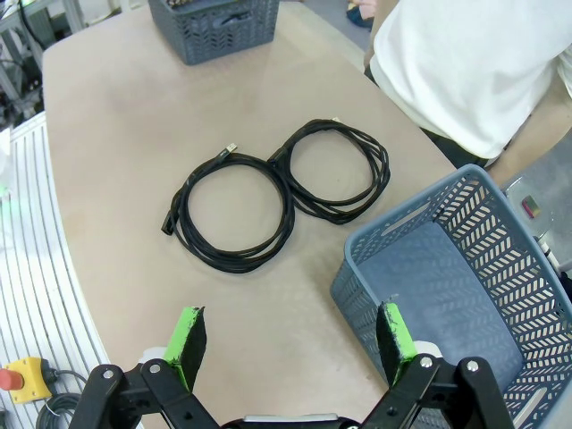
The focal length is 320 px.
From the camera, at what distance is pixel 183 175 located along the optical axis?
455 mm

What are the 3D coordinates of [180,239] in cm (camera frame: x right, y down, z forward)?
(-13.8, 2.4, 40.9)

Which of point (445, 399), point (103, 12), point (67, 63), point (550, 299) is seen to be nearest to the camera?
point (445, 399)

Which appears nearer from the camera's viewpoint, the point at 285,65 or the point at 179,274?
the point at 179,274

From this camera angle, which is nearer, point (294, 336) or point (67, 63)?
point (294, 336)

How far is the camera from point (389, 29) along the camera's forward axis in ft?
1.685

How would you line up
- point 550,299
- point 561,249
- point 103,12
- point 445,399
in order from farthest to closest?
point 103,12 → point 561,249 → point 550,299 → point 445,399

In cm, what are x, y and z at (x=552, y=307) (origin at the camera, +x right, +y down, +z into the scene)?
(33.7, 10.8, 29.7)

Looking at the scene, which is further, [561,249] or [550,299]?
[561,249]

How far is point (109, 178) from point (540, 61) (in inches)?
27.32

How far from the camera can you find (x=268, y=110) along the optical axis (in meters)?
0.524

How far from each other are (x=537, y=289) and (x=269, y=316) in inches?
13.66

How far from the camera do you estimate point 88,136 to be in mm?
477

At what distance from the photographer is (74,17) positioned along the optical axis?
1.303 m

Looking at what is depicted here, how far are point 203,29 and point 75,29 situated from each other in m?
1.614

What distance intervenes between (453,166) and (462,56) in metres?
0.192

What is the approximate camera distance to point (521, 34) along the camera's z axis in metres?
0.328

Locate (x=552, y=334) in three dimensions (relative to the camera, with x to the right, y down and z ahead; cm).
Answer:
(35.4, 15.0, 30.3)

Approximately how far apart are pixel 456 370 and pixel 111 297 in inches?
15.85

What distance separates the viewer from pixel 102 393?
2.89 inches

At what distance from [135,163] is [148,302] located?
0.721 feet

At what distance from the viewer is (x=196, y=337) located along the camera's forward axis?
0.120m

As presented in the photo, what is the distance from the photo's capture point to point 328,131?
1.679ft
